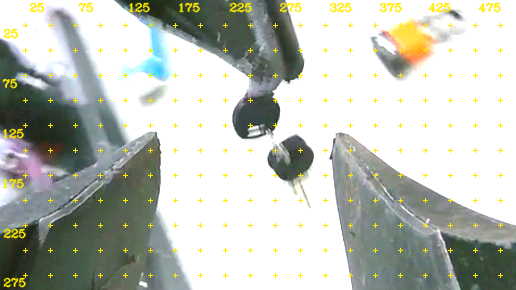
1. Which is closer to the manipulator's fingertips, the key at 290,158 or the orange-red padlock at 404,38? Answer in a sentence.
Pretty sure it's the key.
